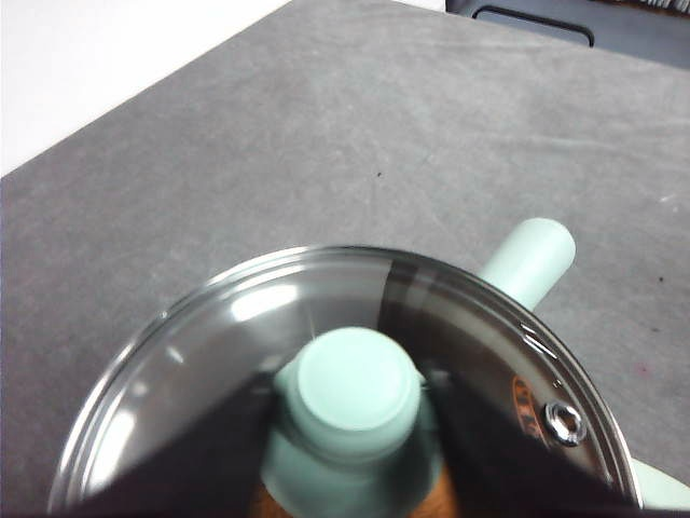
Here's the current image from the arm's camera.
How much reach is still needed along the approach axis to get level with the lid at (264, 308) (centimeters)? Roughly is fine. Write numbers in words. five centimetres
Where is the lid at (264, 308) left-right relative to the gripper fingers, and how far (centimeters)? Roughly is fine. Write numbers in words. left: three centimetres
